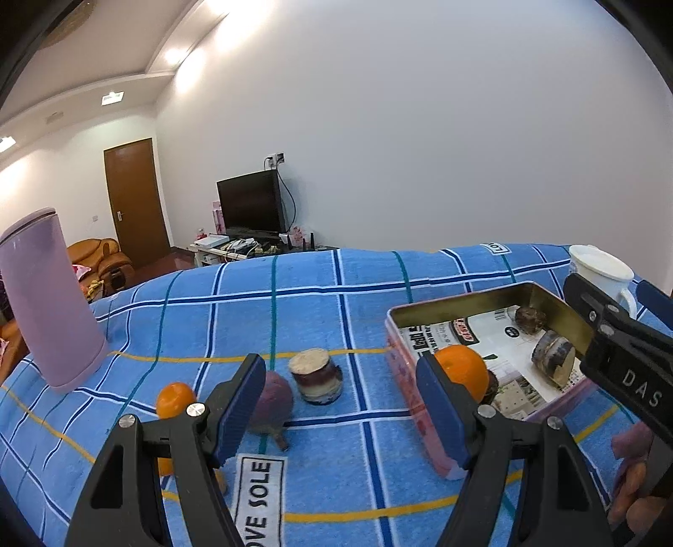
[INFO] the purple fruit at pixel (274, 400) camera depth (metres): 0.160
[INFO] the blue checked cloth at pixel (320, 303) camera depth (metres): 0.293
[INFO] the pink tin at pixel (425, 434) camera depth (metres): 0.153
[INFO] the point at (253, 325) camera depth (metres): 0.280
[INFO] the point at (174, 163) camera depth (metres): 2.734
